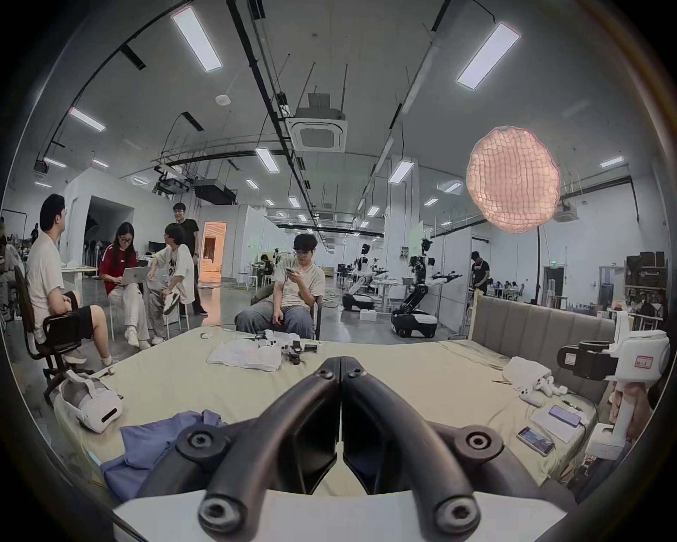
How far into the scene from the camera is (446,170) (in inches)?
247.29

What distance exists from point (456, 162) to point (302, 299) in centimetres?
713.5

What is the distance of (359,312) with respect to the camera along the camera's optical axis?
14.044 feet

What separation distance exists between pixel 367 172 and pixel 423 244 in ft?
17.351

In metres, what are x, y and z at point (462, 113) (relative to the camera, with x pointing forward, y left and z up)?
(3.296, -3.057, 3.914)

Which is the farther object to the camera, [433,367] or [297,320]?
[297,320]

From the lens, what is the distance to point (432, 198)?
747.0 centimetres

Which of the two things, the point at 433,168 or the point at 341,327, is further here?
the point at 433,168

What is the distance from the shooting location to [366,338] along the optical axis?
9.068 ft

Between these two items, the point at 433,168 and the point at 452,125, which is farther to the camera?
the point at 433,168

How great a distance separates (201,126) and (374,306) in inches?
302.47

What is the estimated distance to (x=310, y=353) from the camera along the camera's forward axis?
1018 millimetres

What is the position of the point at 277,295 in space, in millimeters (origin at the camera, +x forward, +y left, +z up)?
(1648, 525, -205)

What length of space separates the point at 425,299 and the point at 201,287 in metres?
6.373

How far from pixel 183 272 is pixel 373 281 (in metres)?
3.576

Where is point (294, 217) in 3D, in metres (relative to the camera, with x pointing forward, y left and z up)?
(8.450, 1.943, 2.354)

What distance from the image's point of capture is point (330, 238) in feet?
27.251

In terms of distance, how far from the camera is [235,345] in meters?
0.856

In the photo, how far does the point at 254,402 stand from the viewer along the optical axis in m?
0.535

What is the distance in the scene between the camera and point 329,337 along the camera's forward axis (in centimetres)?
274.2

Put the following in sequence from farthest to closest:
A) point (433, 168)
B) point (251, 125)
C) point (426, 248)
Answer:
point (433, 168) → point (251, 125) → point (426, 248)

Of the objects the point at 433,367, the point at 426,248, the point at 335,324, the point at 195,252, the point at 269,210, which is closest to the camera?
the point at 433,367

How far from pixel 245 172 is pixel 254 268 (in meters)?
3.929
